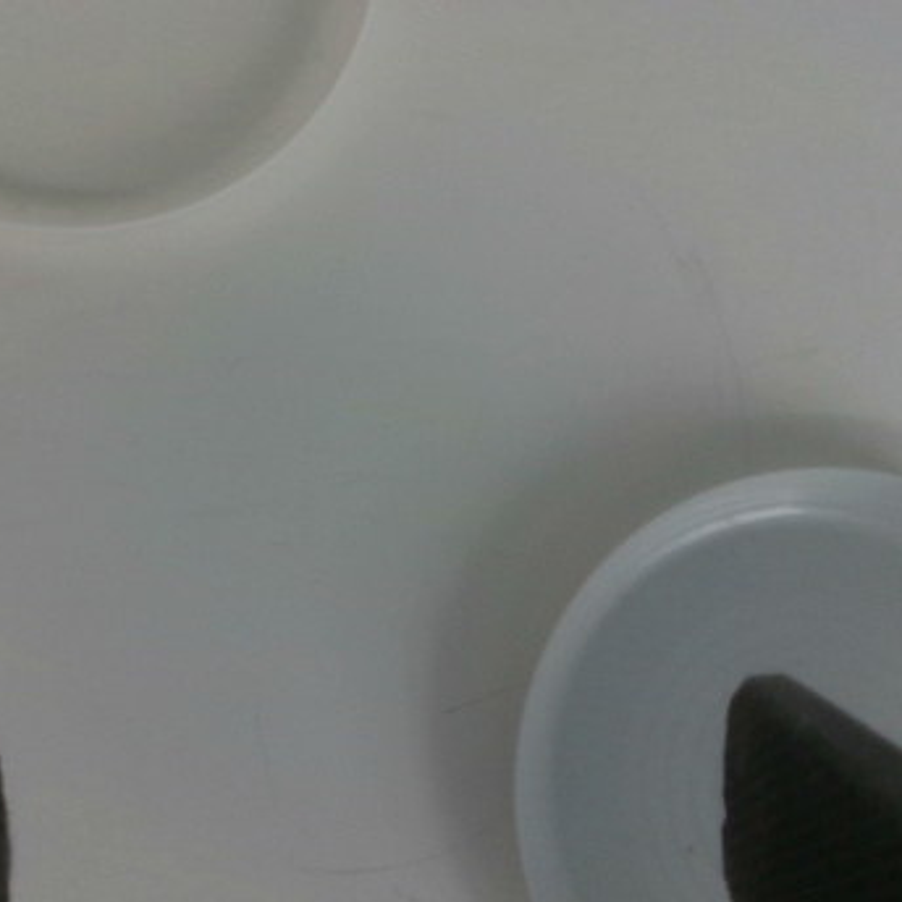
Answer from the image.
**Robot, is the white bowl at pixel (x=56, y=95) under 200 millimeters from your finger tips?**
No.

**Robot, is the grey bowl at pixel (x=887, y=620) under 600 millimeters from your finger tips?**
Yes.

